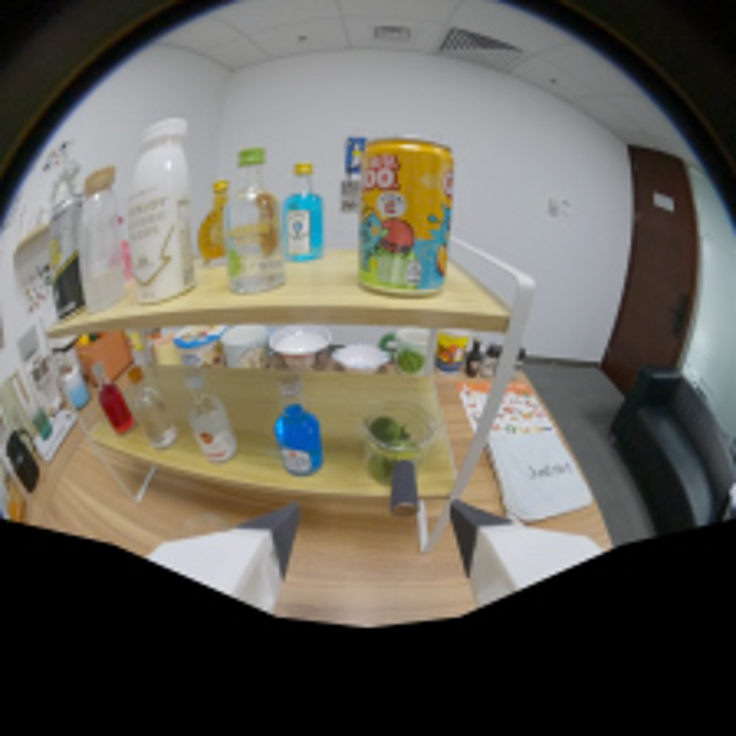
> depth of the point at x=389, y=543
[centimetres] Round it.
34 centimetres.
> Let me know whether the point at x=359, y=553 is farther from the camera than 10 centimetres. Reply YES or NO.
YES.
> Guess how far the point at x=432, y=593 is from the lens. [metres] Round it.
0.27 metres.
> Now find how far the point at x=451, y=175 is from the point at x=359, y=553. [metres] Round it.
0.41 metres.
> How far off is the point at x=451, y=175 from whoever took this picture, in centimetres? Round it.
13 centimetres.
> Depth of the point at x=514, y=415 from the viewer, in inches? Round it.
22 inches.
